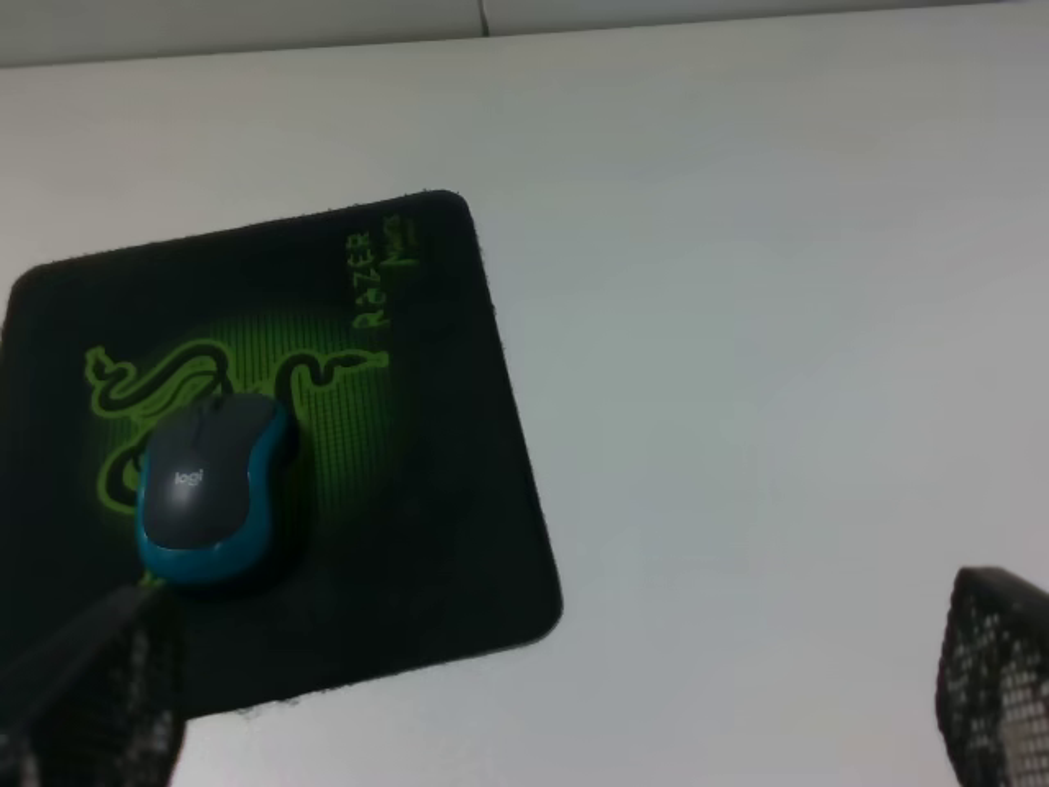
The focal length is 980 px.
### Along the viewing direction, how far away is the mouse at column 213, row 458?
40 centimeters or so.

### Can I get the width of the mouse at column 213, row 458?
About 5 centimeters.

